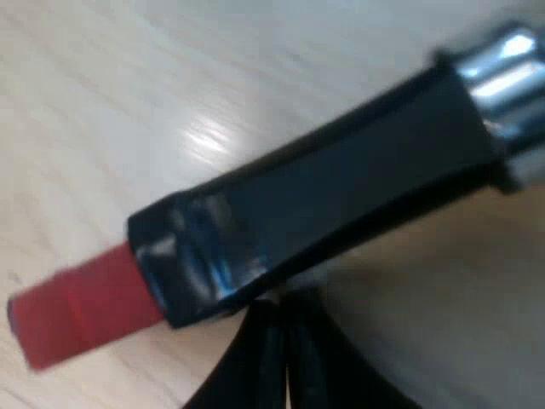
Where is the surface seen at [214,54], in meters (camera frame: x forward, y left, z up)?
(0.111, 0.014, 0.034)

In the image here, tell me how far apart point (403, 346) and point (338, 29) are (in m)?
0.064

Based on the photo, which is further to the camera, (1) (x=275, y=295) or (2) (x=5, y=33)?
(2) (x=5, y=33)

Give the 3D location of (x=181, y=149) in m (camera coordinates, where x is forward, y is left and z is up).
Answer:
(0.120, 0.023, 0.015)

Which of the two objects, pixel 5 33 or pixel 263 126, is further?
pixel 5 33

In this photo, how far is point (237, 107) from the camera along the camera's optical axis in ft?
0.364

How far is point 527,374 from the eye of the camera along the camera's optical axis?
0.316ft

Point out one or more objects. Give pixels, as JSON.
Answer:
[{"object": "handle", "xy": [324, 204]}]

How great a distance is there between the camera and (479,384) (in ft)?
0.330

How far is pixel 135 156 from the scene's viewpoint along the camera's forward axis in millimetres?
126

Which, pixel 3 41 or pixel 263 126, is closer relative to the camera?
pixel 263 126

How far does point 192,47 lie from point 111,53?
23mm

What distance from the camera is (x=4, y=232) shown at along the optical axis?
0.506 ft

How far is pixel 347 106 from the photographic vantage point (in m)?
0.100

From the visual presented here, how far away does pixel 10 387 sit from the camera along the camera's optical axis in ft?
0.560

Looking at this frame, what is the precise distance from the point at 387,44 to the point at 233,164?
0.041m

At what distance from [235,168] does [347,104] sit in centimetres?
2.9

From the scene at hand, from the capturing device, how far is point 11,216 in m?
0.151
